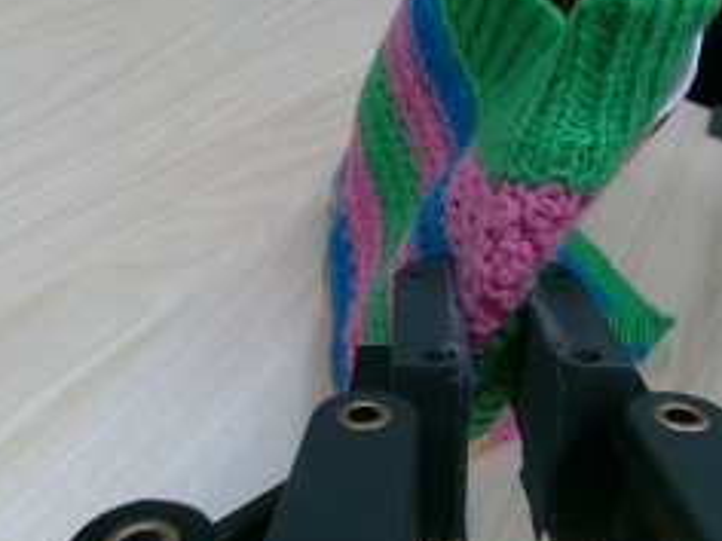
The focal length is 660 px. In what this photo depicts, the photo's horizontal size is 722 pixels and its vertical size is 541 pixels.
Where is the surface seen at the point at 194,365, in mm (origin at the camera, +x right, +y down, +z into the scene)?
(-49, 28, 202)

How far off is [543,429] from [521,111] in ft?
0.14

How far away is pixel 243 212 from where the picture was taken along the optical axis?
0.26 metres

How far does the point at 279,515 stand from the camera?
0.06 m

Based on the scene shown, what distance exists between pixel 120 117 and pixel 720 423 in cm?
27.9

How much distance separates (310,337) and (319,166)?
0.10 meters

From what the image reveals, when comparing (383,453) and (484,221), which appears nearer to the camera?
(383,453)

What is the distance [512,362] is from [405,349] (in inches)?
1.03

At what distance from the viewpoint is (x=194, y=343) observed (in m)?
0.21

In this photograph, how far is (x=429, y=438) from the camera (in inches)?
3.12

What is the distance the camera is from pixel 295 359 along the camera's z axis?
20.9 centimetres

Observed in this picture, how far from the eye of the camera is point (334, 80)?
0.35 m

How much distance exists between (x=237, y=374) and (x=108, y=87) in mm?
176

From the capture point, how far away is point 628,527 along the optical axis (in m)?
0.07

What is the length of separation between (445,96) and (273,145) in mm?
177

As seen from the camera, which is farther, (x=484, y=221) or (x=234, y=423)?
(x=234, y=423)

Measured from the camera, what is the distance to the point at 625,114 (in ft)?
0.26

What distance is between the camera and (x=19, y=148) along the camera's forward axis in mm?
268

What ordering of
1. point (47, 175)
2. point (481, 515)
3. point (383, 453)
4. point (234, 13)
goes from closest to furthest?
point (383, 453), point (481, 515), point (47, 175), point (234, 13)

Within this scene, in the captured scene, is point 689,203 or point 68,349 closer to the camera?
point 68,349

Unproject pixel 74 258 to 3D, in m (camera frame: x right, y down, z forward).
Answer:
(-0.094, -0.004, 0.228)

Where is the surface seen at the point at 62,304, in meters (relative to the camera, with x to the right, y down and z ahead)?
(-0.092, 0.010, 0.213)

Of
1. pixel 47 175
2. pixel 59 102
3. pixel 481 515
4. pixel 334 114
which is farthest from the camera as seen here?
pixel 334 114
